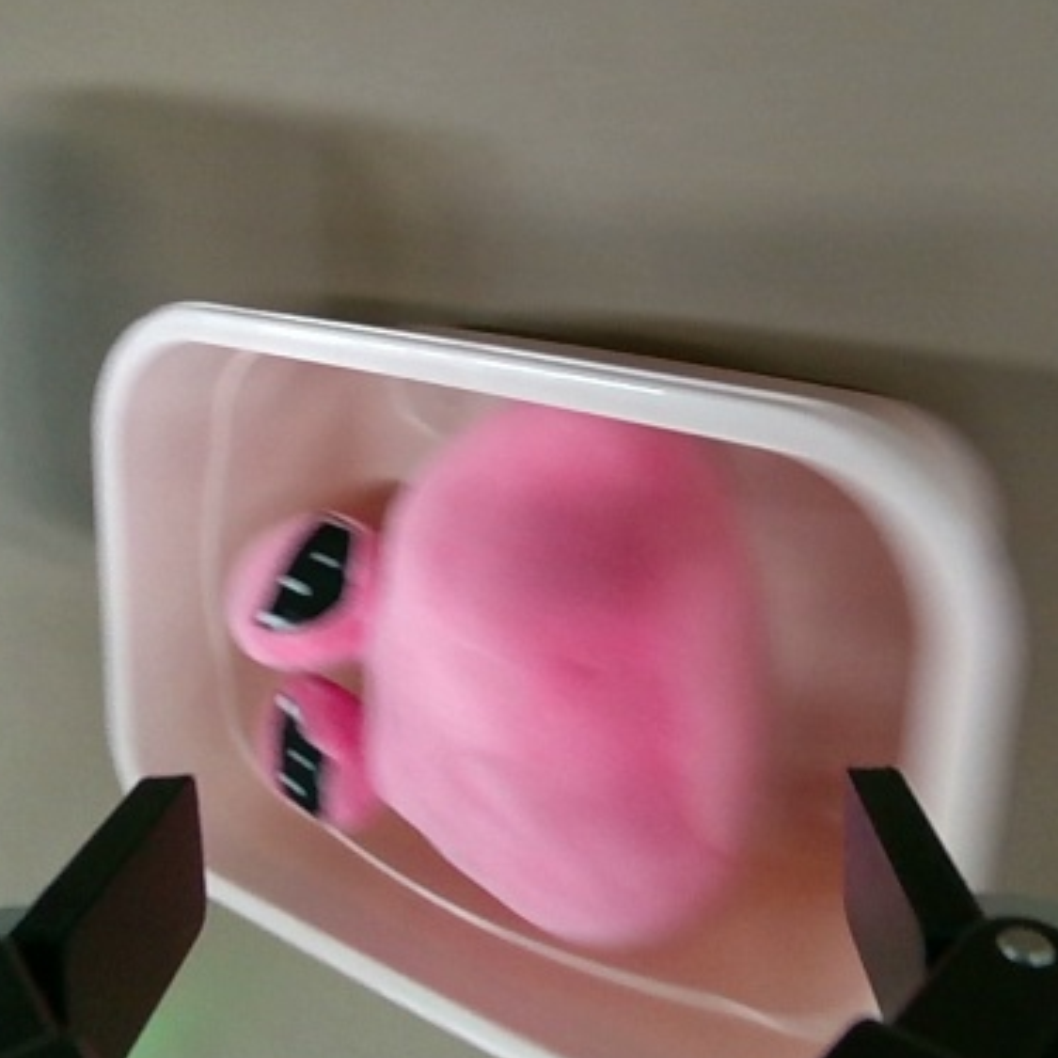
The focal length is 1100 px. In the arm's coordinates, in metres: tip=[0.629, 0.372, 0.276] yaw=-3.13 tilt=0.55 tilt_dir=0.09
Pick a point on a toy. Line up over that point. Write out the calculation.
Toy: at (548, 613)
Spot straight below the gripper: (951, 453)
Gap right in the picture ≈ -0.094 m
Gap up in the picture ≈ -0.037 m
Picture right, in the arm's axes = (cos(yaw), sin(yaw)) = (cos(-3.13), sin(-3.13)) = (-1.000, -0.012)
Picture up, in the arm's axes = (-sin(yaw), cos(yaw)) = (0.012, -1.000)
Move = gap right × picture right + gap up × picture up = -0.094 × (-1.000, -0.012) + (-0.037) × (0.012, -1.000) = (0.094, 0.038) m
New position = tip + move = (0.629, 0.372) + (0.094, 0.038) = (0.723, 0.410) m
Distance to move = √(0.094² + 0.038²) = 0.101 m
Lined up before moving (within 0.02 m)? 0.101 ≥ 0.02, so no
